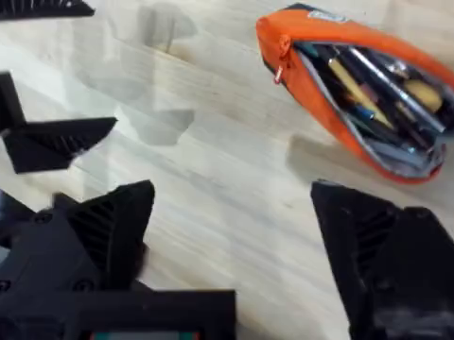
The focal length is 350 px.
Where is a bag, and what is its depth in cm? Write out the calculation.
Pixel: (303, 47)
Opposite edges: (328, 130), (395, 38)
Size in pixels = sqrt((395 - 328)**2 + (130 - 38)**2) = 114 px
Actual size ~ 9.5 cm
Depth = focal length * actual size / size in pixels = 350 * 9.5 / 114 = 29.2 cm
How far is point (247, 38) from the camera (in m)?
0.421
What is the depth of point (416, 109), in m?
0.326
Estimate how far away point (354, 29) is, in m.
0.307
